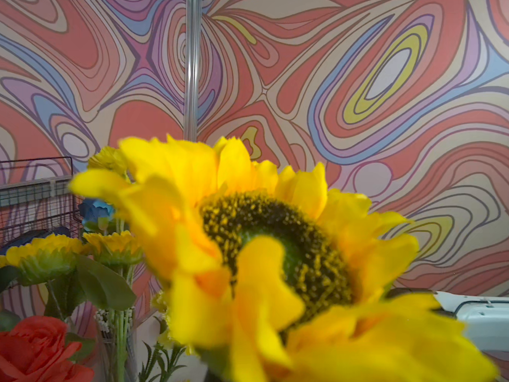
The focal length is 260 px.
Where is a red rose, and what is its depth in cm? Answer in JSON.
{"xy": [26, 354], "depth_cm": 21.1}
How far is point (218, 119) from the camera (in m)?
0.844
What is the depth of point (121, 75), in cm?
65.4
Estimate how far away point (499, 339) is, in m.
0.335
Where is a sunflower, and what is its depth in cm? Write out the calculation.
Location: (44, 258)
Edges: (33, 238), (49, 279)
Apparent size = √((49 − 33)² + (279 − 238)²) = 44 px
Real size ≈ 4.9 cm
Distance = focal length × real size ÷ apparent size = 260 × 4.9 ÷ 44 = 29.0 cm
